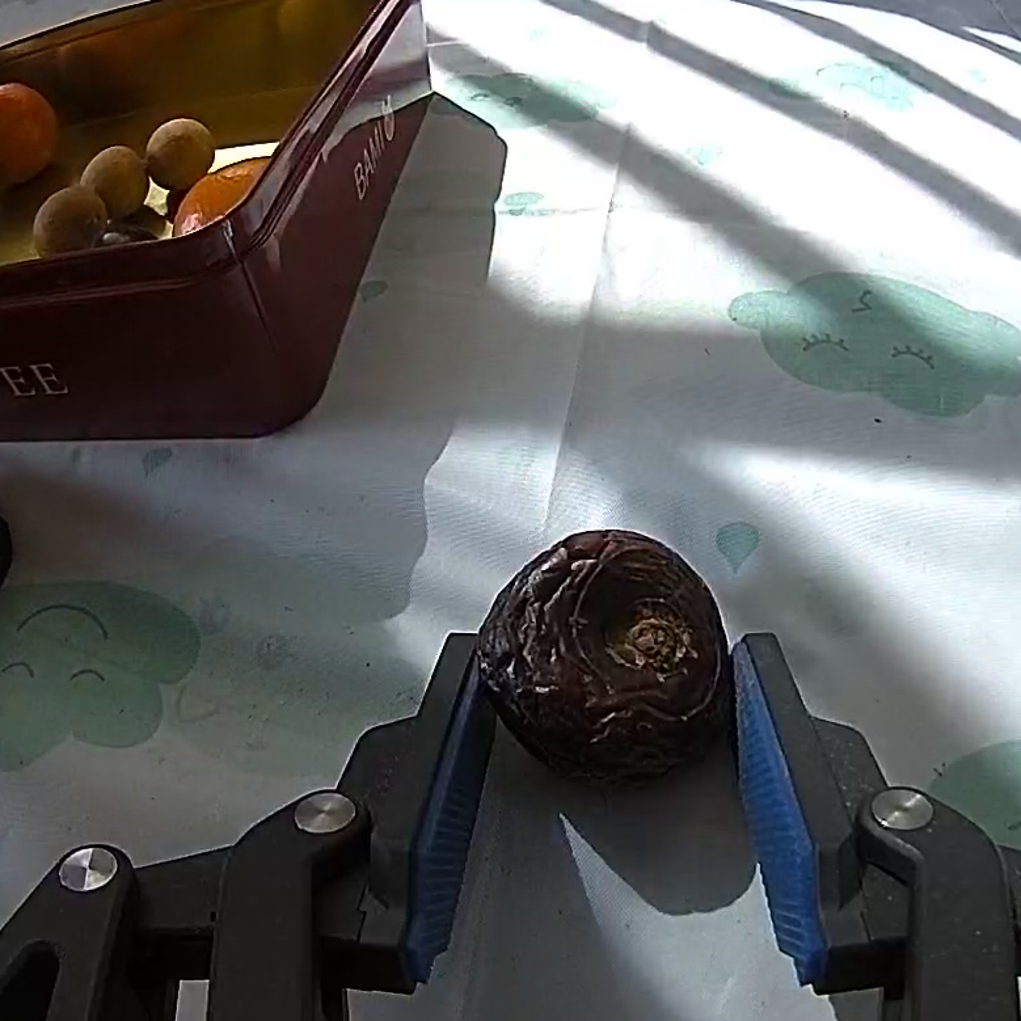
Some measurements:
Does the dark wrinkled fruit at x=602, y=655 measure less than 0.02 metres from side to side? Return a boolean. false
